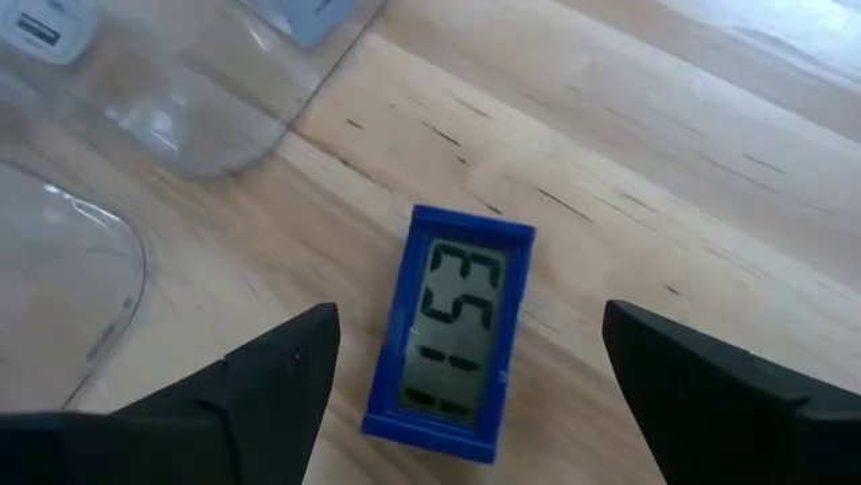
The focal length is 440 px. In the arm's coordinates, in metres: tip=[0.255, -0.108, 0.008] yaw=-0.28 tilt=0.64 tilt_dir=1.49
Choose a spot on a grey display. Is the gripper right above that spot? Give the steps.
Grey display: at (451, 324)
Spot straight below the gripper: (483, 319)
Error right in the image ≈ -0.008 m
Error up in the image ≈ -0.001 m
Image right, in the arm's axes = (cos(yaw), sin(yaw)) = (cos(-0.28), sin(-0.28)) = (0.961, -0.276)
Image up, in the arm's axes = (-sin(yaw), cos(yaw)) = (0.276, 0.961)
Move = error right × image right + error up × image up = -0.008 × (0.961, -0.276) + (-0.001) × (0.276, 0.961) = (-0.008, 0.001) m
Goal = tip + move = (0.255, -0.108) + (-0.008, 0.001) = (0.247, -0.107) m
Distance to move = √((-0.008)² + 0.001²) = 0.008 m
Lined up (within 0.02 m)? 0.008 < 0.02, so yes
